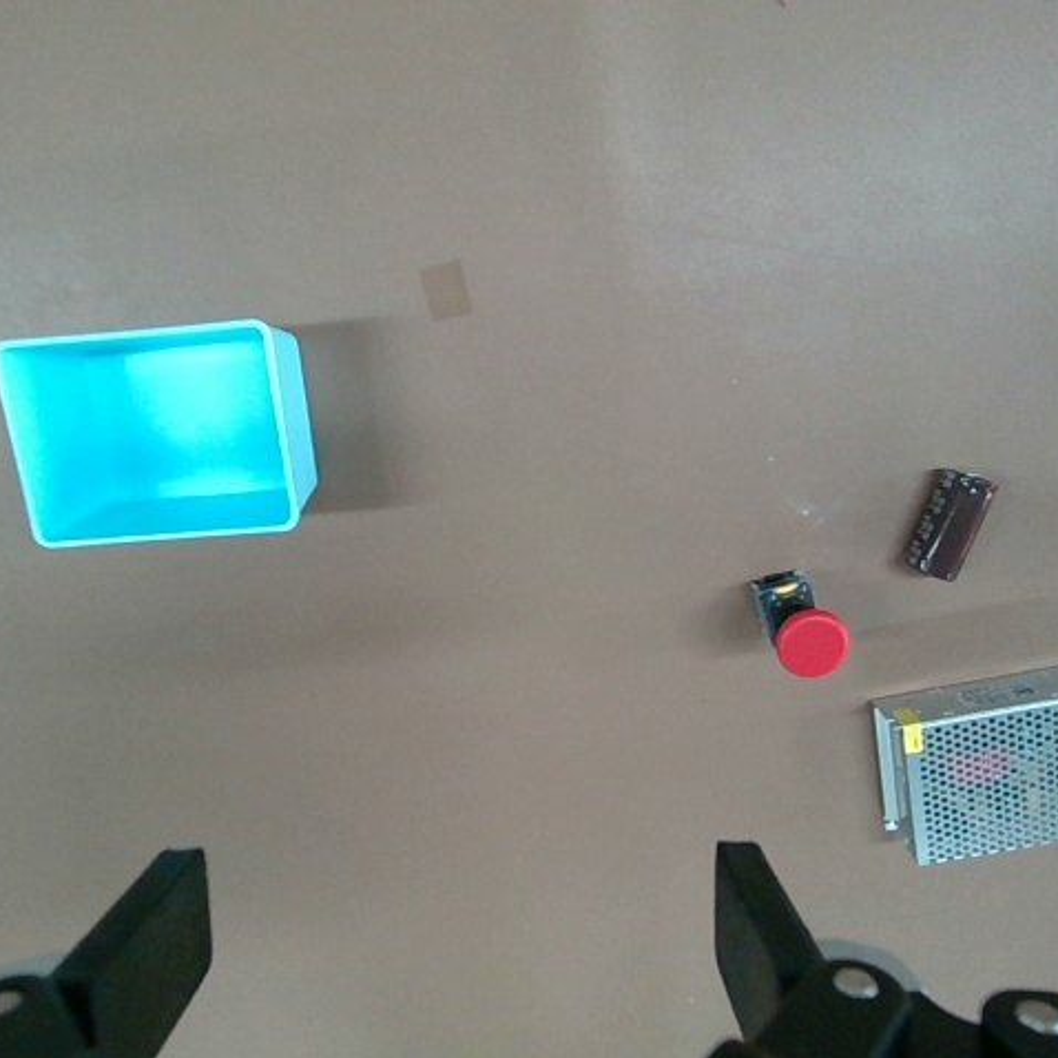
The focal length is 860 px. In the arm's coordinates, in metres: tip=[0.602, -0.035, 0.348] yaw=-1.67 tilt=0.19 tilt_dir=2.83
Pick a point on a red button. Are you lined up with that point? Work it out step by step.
Red button: at (811, 642)
Where the gripper would land: (527, 479)
Gap right in the picture ≈ 0.151 m
Gap up in the picture ≈ -0.074 m
Picture right, in the arm's axes = (cos(yaw), sin(yaw)) = (cos(-1.67), sin(-1.67)) = (-0.099, -0.995)
Picture up, in the arm's axes = (-sin(yaw), cos(yaw)) = (0.995, -0.099)
Move = gap right · picture right + gap up · picture up = 0.151 · (-0.099, -0.995) + (-0.074) · (0.995, -0.099) = (-0.089, -0.143) m
Target = tip + move = (0.602, -0.035) + (-0.089, -0.143) = (0.513, -0.178) m
Distance to move = √((-0.089)² + (-0.143)²) = 0.168 m
Lined up (within 0.02 m)? 0.168 ≥ 0.02, so no
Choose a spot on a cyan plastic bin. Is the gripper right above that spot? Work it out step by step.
Cyan plastic bin: at (156, 432)
Where the gripper would land: (527, 479)
Gap right in the picture ≈ -0.219 m
Gap up in the picture ≈ 0.032 m
Picture right, in the arm's axes = (cos(yaw), sin(yaw)) = (cos(-1.67), sin(-1.67)) = (-0.099, -0.995)
Picture up, in the arm's axes = (-sin(yaw), cos(yaw)) = (0.995, -0.099)
Move = gap right · picture right + gap up · picture up = -0.219 · (-0.099, -0.995) + 0.032 · (0.995, -0.099) = (0.054, 0.215) m
Target = tip + move = (0.602, -0.035) + (0.054, 0.215) = (0.656, 0.180) m
Distance to move = √(0.054² + 0.215²) = 0.222 m
Lined up (within 0.02 m)? 0.222 ≥ 0.02, so no
